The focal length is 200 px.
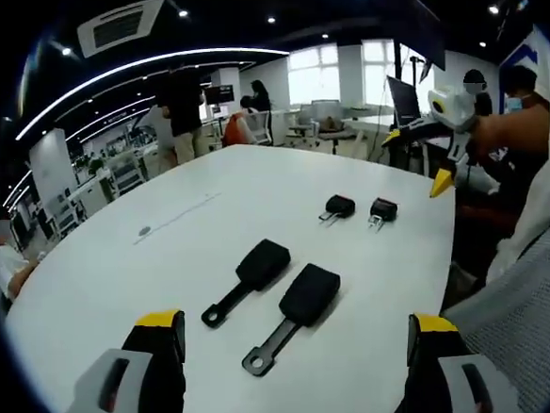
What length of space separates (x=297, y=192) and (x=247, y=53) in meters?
5.896

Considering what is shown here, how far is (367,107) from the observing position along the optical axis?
11.222ft

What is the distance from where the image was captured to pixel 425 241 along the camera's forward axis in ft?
0.916

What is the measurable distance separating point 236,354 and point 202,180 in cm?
61.9

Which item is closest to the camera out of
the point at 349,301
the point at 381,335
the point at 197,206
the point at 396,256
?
the point at 381,335

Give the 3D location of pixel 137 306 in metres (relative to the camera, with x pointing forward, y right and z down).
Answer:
(0.231, -0.223, 0.152)

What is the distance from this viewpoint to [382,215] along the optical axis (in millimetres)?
353

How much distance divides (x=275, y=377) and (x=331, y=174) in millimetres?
534

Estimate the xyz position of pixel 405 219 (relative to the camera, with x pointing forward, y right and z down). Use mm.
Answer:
(344, 265, 23)

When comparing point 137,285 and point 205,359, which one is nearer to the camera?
point 205,359

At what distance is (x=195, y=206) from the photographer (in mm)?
517

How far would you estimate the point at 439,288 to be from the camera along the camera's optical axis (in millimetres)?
195

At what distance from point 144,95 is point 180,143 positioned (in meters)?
4.221

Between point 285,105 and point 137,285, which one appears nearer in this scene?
point 137,285

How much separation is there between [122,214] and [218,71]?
20.468 feet

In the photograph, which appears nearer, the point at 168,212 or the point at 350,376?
the point at 350,376

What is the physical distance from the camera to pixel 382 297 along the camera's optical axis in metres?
0.213

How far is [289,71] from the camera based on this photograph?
4.439 m

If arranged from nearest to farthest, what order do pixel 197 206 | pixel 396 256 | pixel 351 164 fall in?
pixel 396 256
pixel 197 206
pixel 351 164

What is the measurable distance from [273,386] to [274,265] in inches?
6.21

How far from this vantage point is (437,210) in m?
0.351

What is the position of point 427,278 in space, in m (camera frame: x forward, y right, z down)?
(0.216, 0.222, 0.103)

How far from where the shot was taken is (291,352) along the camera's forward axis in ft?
0.572
